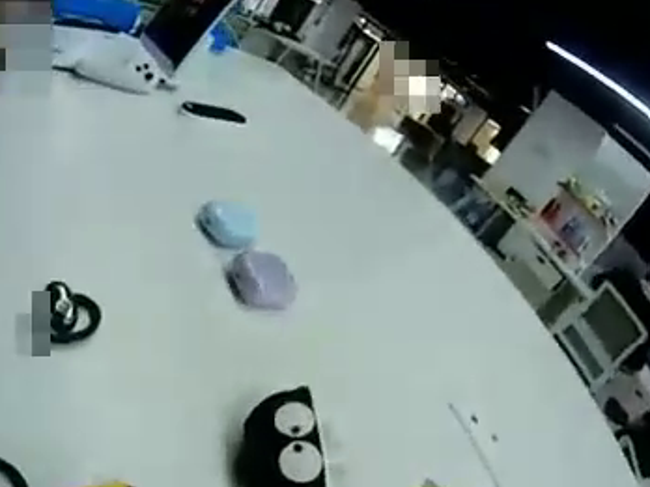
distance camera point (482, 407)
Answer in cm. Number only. 37.2
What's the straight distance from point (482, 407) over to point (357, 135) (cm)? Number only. 92.7
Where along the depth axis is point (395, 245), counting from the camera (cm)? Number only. 57.1
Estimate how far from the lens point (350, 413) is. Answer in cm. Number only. 26.0
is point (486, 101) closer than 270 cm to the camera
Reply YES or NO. NO
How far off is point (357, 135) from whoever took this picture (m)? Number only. 1.153
